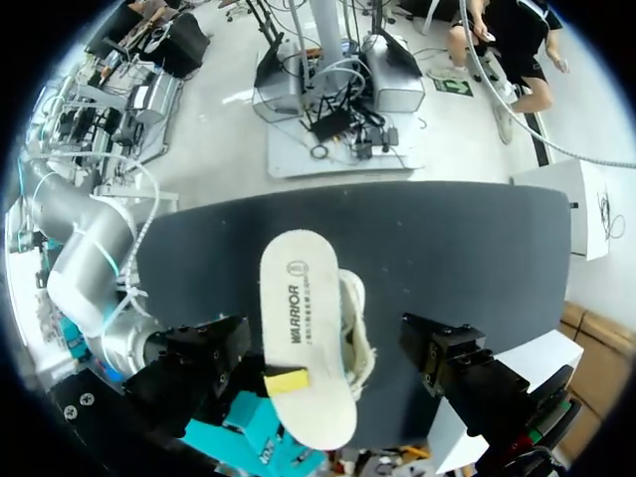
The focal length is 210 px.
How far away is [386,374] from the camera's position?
0.334m

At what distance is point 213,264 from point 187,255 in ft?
0.257

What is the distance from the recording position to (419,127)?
877 mm

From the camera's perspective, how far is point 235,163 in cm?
112.8

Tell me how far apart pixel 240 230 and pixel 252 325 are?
18.5cm

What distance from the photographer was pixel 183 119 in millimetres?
1209

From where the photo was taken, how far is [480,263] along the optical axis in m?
0.291

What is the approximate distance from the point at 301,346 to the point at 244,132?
4.196 ft

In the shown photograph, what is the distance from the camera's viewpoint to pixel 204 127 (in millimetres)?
1171

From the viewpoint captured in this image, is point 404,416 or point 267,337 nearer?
point 267,337

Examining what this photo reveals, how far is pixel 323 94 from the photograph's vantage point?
0.836 m

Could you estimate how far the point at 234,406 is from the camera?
0.272m

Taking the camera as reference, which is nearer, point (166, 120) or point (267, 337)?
point (267, 337)

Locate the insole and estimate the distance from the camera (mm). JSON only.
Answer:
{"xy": [302, 328], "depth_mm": 163}

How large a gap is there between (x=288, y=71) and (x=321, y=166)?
1.688ft

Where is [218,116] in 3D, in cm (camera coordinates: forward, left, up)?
(114.8, 68.4, 84.2)

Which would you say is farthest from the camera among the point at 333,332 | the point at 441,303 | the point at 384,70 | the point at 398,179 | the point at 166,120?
the point at 166,120

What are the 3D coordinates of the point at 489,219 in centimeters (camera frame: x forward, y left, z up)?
(28.3, -30.4, 3.7)
